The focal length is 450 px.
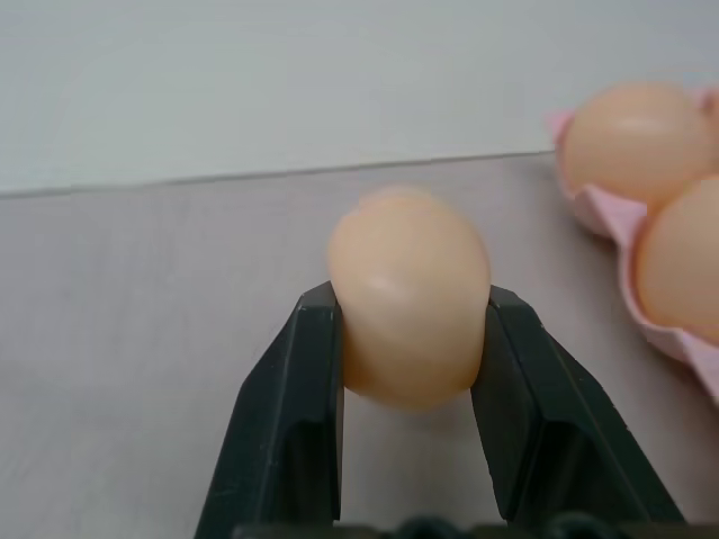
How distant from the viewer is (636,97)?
0.13m

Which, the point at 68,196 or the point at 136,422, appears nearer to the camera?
the point at 136,422

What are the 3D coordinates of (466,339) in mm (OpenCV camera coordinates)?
(19, 13, 80)

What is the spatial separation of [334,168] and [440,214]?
95mm

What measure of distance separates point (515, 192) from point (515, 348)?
10.8 cm

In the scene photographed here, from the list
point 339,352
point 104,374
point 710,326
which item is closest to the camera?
point 339,352

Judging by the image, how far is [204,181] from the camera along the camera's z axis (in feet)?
0.57

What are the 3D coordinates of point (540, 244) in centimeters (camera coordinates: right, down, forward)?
(6.1, -0.8, 15.0)

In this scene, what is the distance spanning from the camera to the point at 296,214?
0.16 meters

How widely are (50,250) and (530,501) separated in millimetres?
168

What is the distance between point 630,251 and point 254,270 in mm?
111

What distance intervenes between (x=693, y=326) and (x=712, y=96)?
8.8cm

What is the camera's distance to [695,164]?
0.12 meters

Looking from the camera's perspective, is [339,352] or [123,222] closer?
[339,352]

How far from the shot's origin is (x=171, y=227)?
16.1 centimetres

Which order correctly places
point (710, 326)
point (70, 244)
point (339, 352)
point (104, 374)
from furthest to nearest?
point (70, 244), point (104, 374), point (710, 326), point (339, 352)

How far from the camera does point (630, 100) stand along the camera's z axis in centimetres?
12.7

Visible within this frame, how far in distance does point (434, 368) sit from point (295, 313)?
2.7cm

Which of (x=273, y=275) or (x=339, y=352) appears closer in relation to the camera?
(x=339, y=352)

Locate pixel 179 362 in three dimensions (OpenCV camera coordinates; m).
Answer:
(-0.053, 0.027, 0.129)

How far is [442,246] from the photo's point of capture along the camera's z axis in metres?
0.08

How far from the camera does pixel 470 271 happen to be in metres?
0.08

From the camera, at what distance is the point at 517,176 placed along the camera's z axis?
17.1cm
